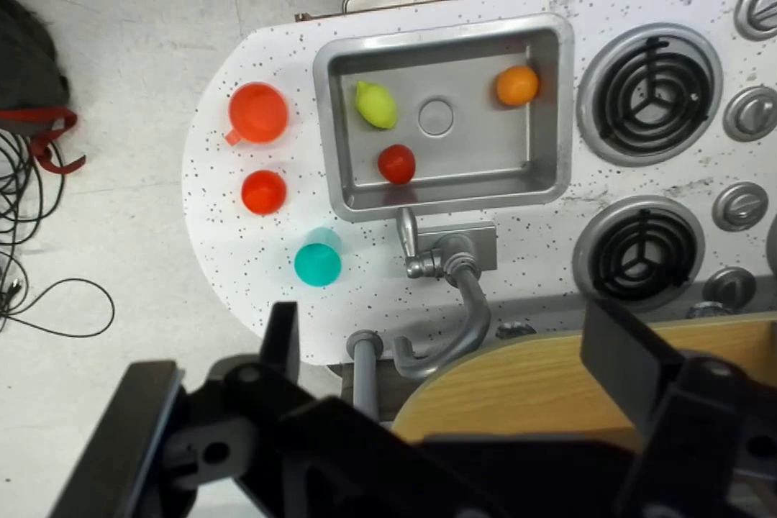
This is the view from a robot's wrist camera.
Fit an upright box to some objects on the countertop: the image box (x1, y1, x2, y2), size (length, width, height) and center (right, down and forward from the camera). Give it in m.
- teal cup: [294, 227, 342, 287]; [0.045, 0.043, 0.070]; [-0.071, -0.006, 0.549] m
- red cup: [241, 170, 286, 215]; [0.043, 0.043, 0.031]; [-0.127, -0.072, 0.544] m

